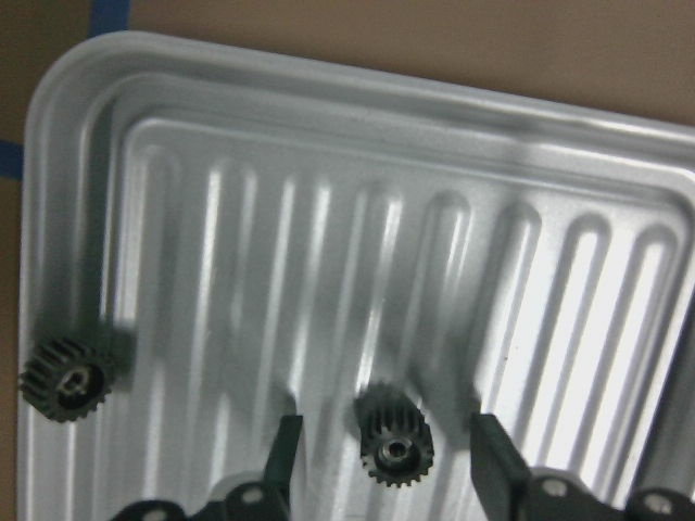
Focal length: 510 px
Q1. What does the small black toothed bearing gear at x=66, y=379 measure across?
A. 3.8cm B. 2.2cm
A1. B. 2.2cm

Q2. what is distance of the small black toothed bearing gear at x=66, y=379 to the camera
A. 14.1cm B. 26.9cm C. 7.4cm
A2. A. 14.1cm

